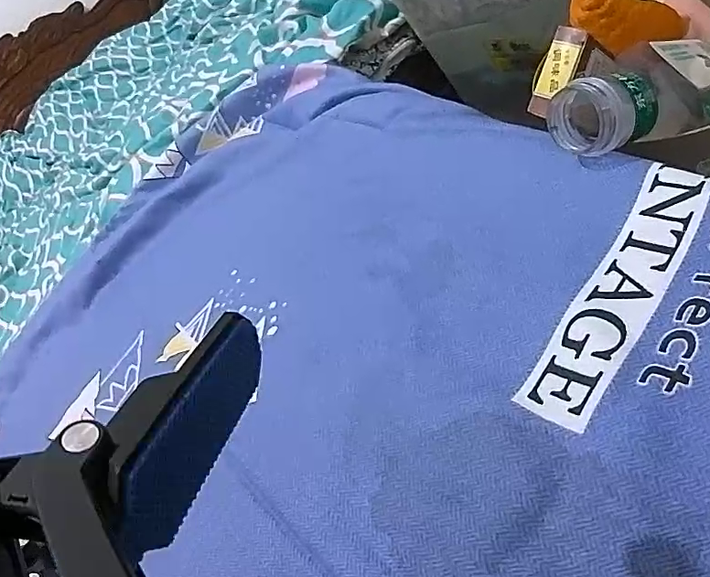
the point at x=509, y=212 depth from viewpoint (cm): 28.7
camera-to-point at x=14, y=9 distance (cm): 192.5
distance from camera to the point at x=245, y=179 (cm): 55.3
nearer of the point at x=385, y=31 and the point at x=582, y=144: point at x=582, y=144
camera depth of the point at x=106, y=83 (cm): 192.0
